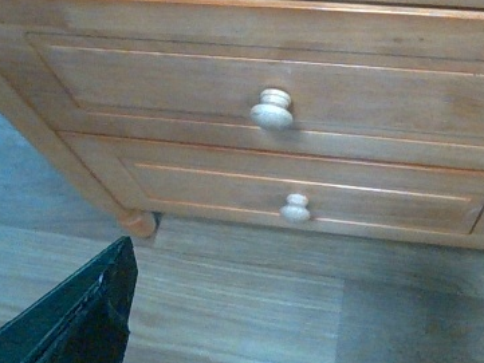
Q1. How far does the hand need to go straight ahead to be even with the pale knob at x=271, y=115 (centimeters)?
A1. 19.4cm

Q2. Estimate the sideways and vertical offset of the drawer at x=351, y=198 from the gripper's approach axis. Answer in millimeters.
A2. 32mm right; 191mm down

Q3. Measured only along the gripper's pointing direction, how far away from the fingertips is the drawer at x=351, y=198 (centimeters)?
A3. 26.9cm

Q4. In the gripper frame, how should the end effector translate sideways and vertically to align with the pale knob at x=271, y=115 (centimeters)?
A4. 2.5cm left; 7.5cm down

